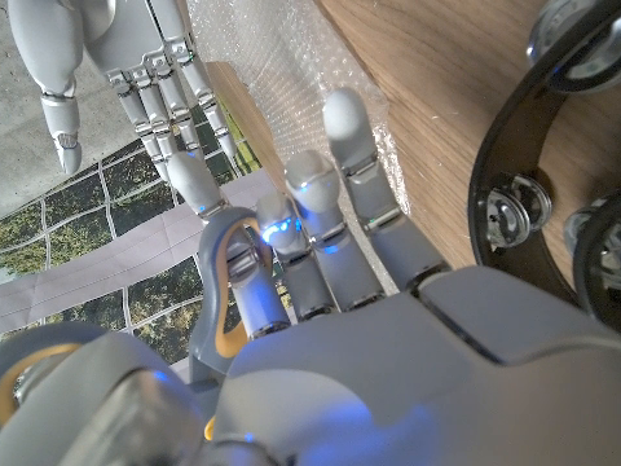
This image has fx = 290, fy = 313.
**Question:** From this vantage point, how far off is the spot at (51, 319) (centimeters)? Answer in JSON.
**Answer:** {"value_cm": 60.8}

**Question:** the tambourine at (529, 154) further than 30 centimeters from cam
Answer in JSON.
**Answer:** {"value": false}

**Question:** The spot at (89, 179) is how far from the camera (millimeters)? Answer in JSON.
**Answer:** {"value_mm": 823}

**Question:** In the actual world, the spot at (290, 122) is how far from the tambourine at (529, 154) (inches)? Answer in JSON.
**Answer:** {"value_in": 14.2}

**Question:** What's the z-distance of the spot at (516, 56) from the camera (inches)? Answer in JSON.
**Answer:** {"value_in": 6.9}

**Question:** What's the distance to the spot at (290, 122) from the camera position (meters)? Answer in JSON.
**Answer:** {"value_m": 0.482}

